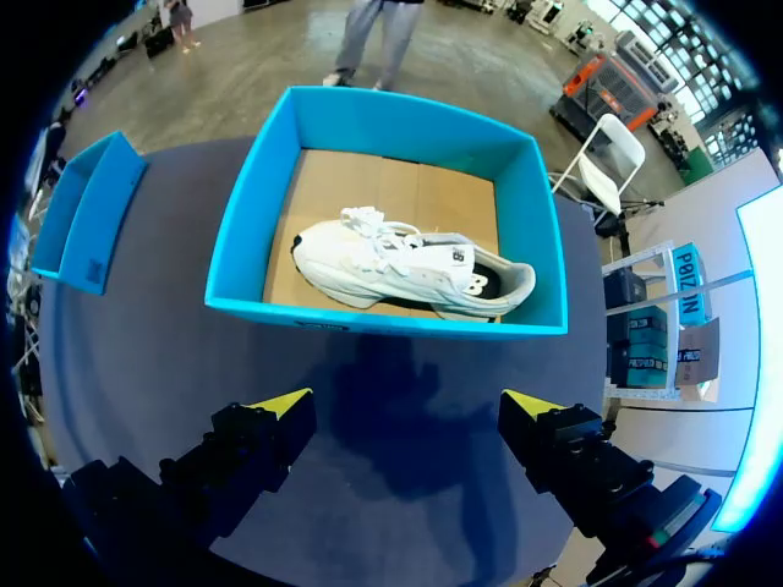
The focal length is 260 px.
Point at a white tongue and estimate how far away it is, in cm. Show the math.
Position in the image: (455, 259)
Edges: (419, 267), (472, 267)
Apparent size = 472 - 419 = 53 px
Physical size ≈ 5.4 cm
Distance from the camera = focal length · physical size / apparent size = 260 · 5.4 / 53 = 26.5 cm
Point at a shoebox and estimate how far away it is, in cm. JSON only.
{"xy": [442, 168], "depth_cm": 41.2}
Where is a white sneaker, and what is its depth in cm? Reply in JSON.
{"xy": [362, 259], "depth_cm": 27.1}
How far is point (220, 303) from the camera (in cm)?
17.6
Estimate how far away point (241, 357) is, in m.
0.294
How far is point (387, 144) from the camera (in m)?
0.360
